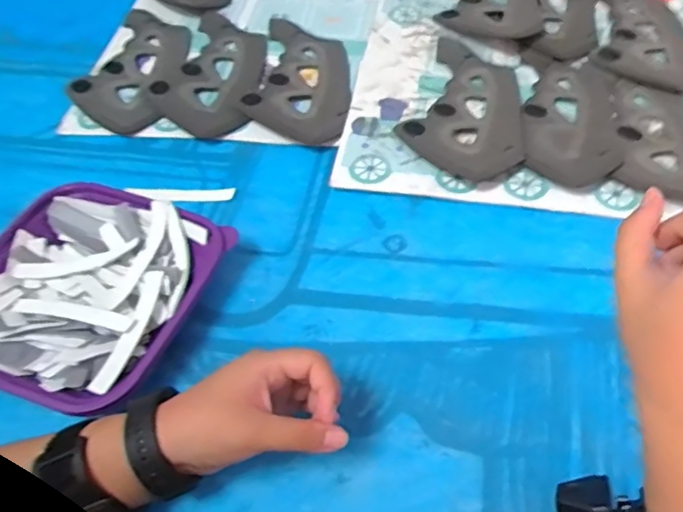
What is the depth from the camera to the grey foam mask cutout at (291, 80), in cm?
63.3
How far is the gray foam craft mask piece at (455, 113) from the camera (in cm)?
59.6
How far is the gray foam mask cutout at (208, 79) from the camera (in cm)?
64.4
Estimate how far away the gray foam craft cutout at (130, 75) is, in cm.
65.2
